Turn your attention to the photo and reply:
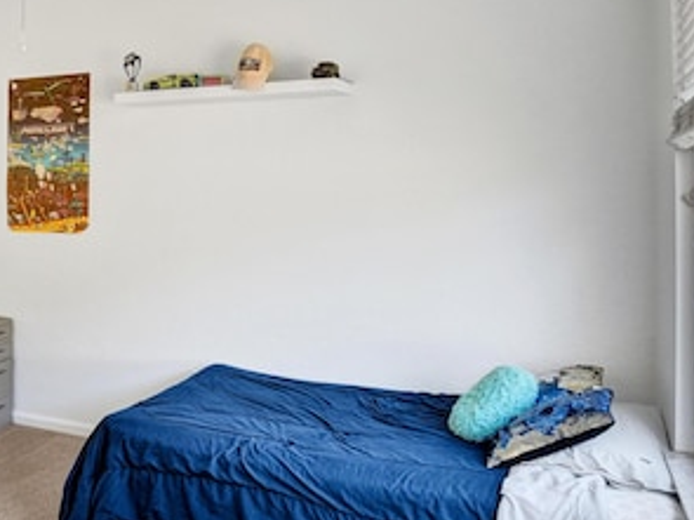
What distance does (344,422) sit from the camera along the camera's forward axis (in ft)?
10.1

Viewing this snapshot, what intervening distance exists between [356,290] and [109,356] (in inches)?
56.7

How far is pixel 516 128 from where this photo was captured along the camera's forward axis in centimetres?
337

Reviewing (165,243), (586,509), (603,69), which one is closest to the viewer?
(586,509)

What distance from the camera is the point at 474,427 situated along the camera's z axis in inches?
113

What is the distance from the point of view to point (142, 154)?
389cm

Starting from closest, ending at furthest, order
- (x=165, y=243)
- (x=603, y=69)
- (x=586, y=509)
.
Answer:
(x=586, y=509), (x=603, y=69), (x=165, y=243)

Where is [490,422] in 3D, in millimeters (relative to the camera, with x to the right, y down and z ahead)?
(488, 562, 2857)

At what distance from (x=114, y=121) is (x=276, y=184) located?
101 centimetres

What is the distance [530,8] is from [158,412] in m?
2.29

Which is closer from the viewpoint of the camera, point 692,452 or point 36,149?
point 692,452

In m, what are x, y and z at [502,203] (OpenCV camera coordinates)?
(0.65, -0.26, 3.41)

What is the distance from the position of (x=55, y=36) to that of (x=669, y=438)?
11.3 feet

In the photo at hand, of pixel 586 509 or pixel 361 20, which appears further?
pixel 361 20

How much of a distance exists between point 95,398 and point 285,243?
1409mm

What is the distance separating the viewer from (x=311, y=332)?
3.70 metres

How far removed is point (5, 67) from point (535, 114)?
2.90m

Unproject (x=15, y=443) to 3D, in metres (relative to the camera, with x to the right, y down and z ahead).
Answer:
(-1.76, 0.97, 3.91)

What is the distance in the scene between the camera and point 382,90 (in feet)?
11.5

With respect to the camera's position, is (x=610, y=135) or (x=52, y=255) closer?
(x=610, y=135)

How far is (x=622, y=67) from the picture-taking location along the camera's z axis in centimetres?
323

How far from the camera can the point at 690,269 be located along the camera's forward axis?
2.72m

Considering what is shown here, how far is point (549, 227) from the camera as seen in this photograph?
3361mm
